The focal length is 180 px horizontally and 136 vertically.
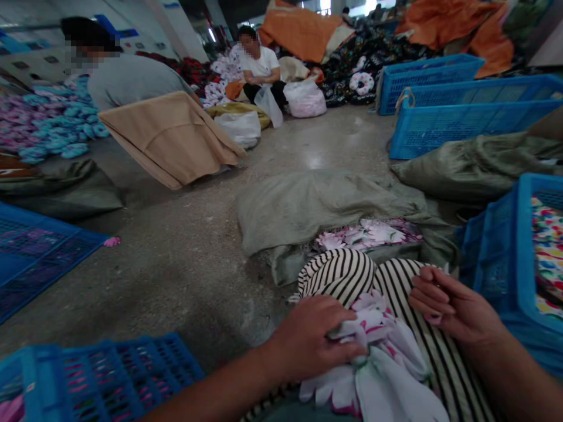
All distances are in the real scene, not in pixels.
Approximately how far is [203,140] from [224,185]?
39.8cm

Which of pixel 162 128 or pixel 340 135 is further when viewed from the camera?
pixel 340 135

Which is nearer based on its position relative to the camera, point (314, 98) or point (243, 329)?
point (243, 329)

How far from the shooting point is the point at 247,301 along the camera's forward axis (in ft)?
2.433

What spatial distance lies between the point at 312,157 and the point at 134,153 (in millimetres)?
1087

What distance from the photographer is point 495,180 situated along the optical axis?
55.4cm

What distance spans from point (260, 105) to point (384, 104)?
119.6 centimetres

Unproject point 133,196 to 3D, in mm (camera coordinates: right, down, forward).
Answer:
(-1115, -154, 1477)

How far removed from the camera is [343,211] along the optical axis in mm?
700

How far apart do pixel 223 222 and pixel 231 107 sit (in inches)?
60.81

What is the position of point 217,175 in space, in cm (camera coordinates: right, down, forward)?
(-51.2, -38.1, 150.3)

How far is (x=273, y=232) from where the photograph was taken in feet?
2.142

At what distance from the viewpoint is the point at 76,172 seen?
4.394ft

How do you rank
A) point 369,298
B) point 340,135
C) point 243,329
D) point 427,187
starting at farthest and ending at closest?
point 340,135 > point 427,187 > point 243,329 > point 369,298

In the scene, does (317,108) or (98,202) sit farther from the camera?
(317,108)

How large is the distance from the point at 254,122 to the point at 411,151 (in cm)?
126.4

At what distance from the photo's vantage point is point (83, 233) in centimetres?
122.1

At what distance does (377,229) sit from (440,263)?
0.721ft

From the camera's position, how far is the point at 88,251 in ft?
3.834

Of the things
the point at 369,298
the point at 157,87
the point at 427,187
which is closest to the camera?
the point at 369,298

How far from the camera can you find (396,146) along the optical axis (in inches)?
41.42

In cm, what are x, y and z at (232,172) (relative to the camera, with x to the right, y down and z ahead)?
(-37.9, -40.5, 145.2)

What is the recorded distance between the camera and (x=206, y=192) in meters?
1.316
